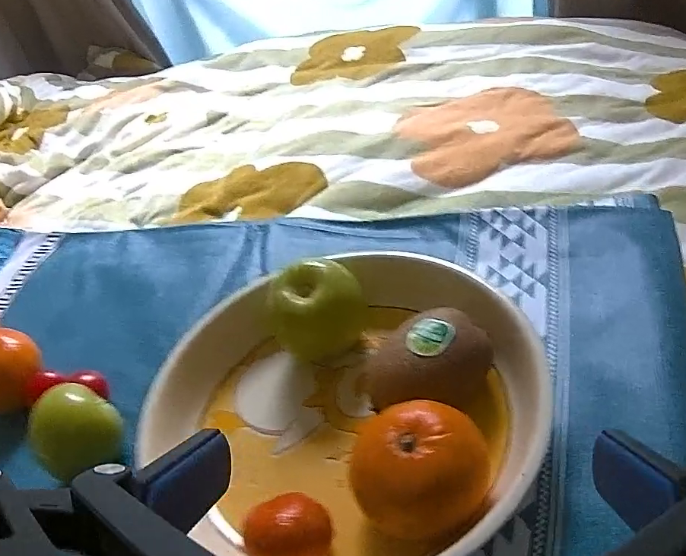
distance camera to the kiwi at pixel (430, 358) ... 25.4 centimeters
farther target (the mandarin at pixel (287, 533), the bowl at pixel (523, 327)) ... the bowl
farthest of the spot at pixel (215, 124) and the spot at pixel (571, 415) ... the spot at pixel (215, 124)
the spot at pixel (502, 478) depth estimate ... 22.3 centimeters
the spot at pixel (65, 154) depth ... 119.0 centimeters
camera range to the spot at pixel (471, 175) ... 77.9 centimeters
